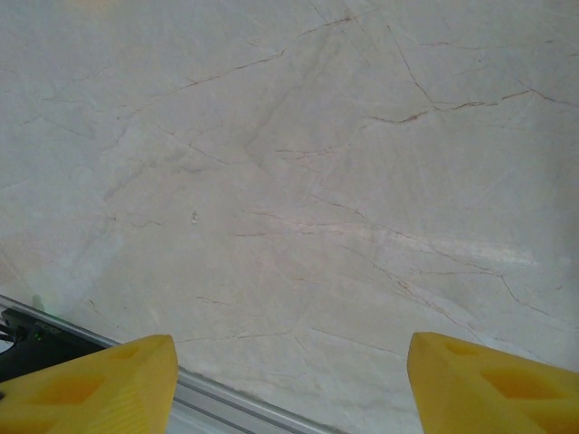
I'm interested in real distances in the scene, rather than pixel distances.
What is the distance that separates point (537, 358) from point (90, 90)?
323mm

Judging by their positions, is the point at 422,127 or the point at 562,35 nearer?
the point at 562,35

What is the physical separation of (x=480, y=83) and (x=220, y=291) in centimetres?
21.3

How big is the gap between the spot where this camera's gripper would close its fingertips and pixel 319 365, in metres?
0.179

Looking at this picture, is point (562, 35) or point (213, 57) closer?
point (562, 35)

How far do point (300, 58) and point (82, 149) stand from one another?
20.0cm

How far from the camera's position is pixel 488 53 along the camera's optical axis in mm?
143

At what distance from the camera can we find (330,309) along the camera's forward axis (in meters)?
0.231

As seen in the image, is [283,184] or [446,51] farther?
[283,184]

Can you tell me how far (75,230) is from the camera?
13.01 inches

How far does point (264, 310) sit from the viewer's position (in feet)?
0.847

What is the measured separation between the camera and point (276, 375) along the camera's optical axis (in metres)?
0.281

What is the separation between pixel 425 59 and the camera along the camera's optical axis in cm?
15.3

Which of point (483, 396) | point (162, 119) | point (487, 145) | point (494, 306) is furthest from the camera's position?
point (162, 119)

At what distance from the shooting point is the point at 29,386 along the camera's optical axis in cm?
6.6

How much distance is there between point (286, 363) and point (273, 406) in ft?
0.190

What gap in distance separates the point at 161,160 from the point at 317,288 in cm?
13.9

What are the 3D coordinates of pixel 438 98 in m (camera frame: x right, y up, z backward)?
(0.068, 0.053, -0.157)

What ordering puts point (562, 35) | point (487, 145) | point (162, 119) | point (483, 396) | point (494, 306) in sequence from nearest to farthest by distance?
point (483, 396) < point (562, 35) < point (487, 145) < point (494, 306) < point (162, 119)

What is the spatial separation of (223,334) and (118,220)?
128 millimetres

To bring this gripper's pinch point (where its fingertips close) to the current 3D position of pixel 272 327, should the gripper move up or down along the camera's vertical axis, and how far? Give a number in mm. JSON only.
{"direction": "down", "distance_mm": 46}

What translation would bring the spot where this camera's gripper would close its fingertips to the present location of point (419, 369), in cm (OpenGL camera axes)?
(3.1, -0.2, 0.7)

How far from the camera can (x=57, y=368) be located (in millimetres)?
72

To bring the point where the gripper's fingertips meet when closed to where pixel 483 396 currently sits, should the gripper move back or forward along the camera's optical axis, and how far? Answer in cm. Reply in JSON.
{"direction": "back", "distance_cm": 3.3}

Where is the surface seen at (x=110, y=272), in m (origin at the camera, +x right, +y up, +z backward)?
(-0.163, -0.051, -0.331)

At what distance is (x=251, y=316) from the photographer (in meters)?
0.267

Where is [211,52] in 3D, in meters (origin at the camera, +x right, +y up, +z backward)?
(-0.041, 0.093, -0.198)
